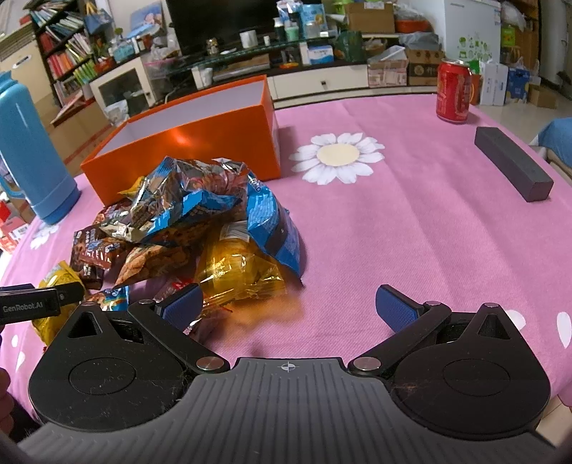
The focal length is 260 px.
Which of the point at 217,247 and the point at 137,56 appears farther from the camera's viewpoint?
the point at 137,56

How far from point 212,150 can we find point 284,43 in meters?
1.445

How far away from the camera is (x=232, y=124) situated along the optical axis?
0.289 meters

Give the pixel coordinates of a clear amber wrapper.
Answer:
[240,271]

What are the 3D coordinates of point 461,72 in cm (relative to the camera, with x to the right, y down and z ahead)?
(29.3, -26.2, 33.7)

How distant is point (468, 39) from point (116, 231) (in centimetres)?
209.2

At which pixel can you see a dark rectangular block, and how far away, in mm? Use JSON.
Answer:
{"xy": [513, 168], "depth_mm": 259}

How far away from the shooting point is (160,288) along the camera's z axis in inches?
9.71

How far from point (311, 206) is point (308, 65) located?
57.38 inches

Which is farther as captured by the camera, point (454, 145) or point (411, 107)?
point (411, 107)

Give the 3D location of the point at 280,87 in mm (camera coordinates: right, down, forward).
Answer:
(-72, -822, 1464)

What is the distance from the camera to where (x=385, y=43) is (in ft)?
4.437

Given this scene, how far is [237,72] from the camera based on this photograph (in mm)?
1439

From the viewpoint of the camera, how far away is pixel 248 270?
0.629 ft

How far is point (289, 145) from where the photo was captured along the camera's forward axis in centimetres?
41.4

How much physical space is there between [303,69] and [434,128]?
125.9cm

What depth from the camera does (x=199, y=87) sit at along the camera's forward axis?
145.6 centimetres

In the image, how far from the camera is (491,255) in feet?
0.672
